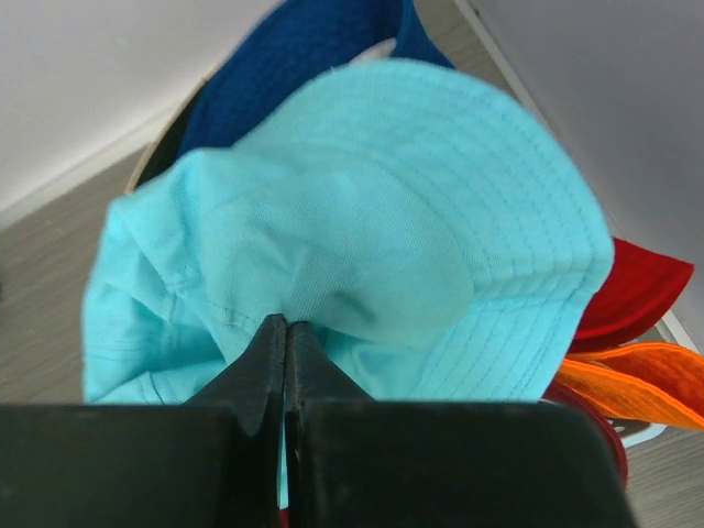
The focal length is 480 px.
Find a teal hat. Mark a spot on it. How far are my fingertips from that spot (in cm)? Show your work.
Where the fingertips would meet: pixel (283, 327), depth: about 14.9 cm
Teal hat: pixel (391, 220), depth: about 16.3 cm
Forward = object depth - fingertip depth = 16.3 - 14.9 = 1.4 cm
Right of the fingertips: about 3.6 cm
Down from the fingertips: about -3.5 cm
Distance = sqrt(forward^2 + right^2 + down^2) = sqrt(1.4^2 + 3.6^2 + (-3.5)^2) = 5.2 cm
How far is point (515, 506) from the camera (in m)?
0.03
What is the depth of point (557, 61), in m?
0.36
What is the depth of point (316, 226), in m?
0.16
